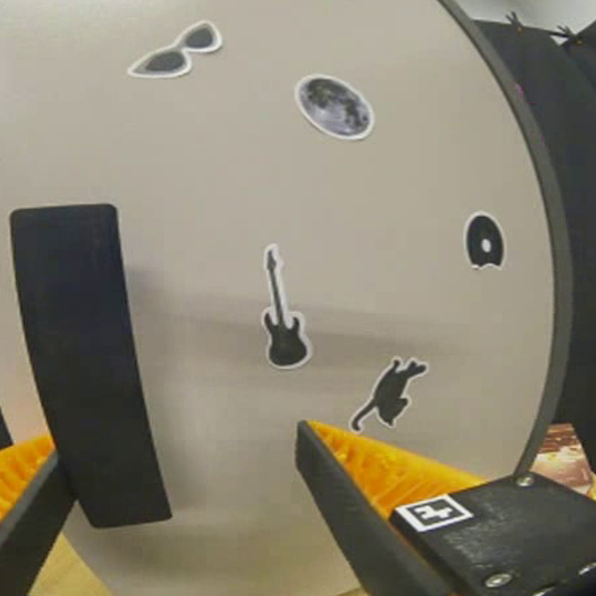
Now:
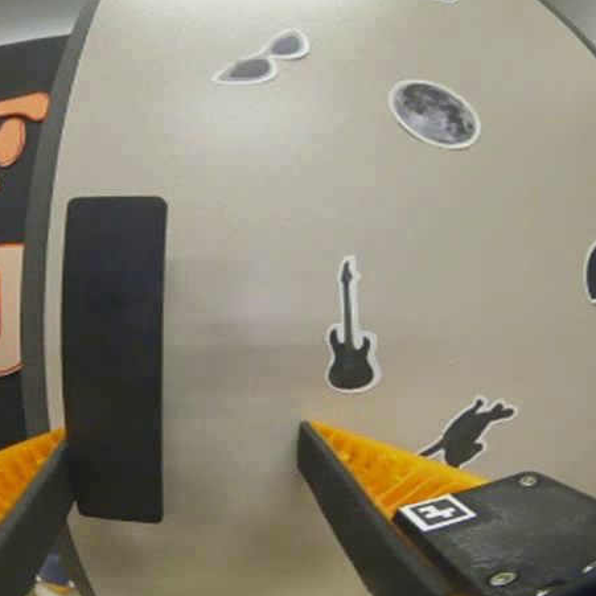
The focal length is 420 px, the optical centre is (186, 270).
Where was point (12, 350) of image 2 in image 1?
hidden
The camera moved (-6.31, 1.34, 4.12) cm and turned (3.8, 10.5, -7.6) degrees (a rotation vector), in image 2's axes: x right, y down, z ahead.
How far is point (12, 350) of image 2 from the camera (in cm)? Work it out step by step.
In image 1: hidden, so can't triangulate
Estimated depth ≈ 89.2 cm
